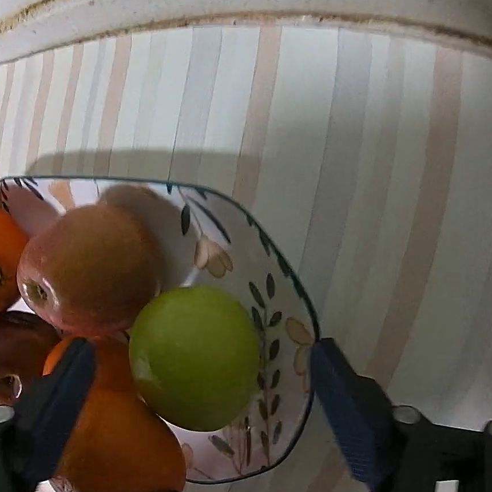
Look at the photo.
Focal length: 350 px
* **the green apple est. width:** 50 millimeters.
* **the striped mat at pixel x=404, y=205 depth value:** 125 millimeters.
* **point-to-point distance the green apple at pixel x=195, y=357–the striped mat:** 100 millimeters.
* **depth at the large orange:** 112 millimeters.
